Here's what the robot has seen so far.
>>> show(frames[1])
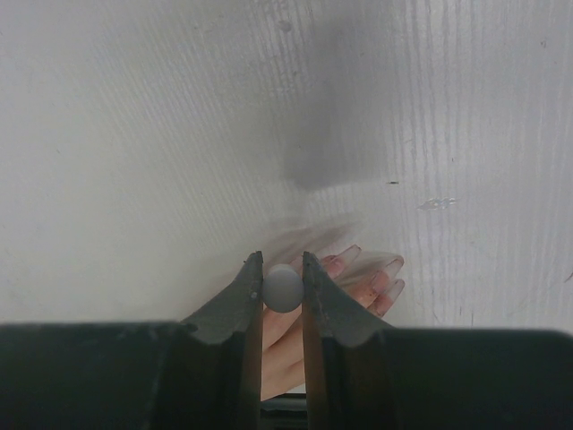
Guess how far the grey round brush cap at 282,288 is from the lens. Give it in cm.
12.3
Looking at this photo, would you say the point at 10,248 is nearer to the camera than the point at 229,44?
nope
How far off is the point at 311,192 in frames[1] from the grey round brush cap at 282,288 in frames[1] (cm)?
6.8
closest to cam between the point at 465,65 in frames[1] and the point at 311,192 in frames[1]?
point at 465,65 in frames[1]
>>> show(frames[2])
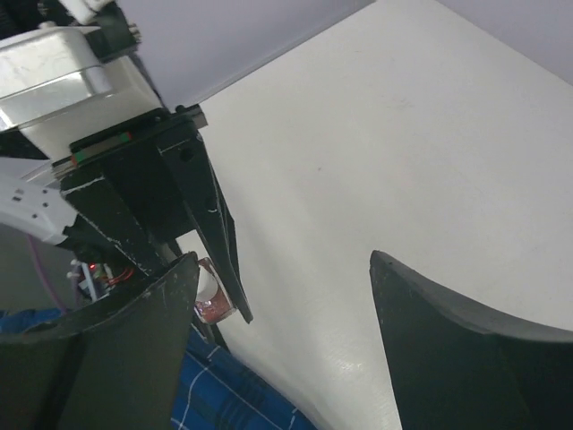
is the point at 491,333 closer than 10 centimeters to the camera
yep
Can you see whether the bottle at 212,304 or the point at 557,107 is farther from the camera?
point at 557,107
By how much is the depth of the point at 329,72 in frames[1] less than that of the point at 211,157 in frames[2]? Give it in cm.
51.1
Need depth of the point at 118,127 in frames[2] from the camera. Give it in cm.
17.0
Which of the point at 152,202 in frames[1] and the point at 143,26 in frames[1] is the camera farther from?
point at 152,202 in frames[1]
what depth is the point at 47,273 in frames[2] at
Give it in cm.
60.8
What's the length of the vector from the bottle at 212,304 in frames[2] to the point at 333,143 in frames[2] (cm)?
47.3
